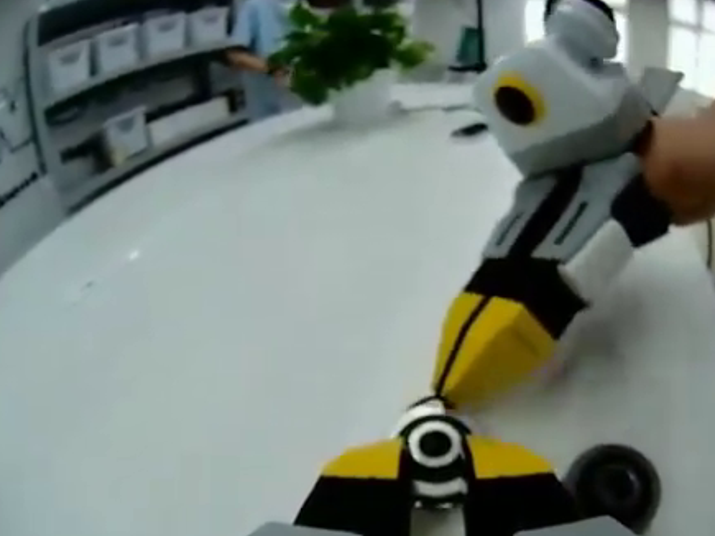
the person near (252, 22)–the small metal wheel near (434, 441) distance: 201.7 centimeters
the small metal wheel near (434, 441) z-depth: 11.7 centimeters
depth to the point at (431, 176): 40.5 centimeters
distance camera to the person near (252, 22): 146.5 centimeters
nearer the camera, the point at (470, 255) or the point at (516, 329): The point at (516, 329)
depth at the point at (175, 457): 14.5 centimeters
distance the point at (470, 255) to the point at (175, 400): 22.6 centimeters
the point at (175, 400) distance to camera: 17.8 centimeters
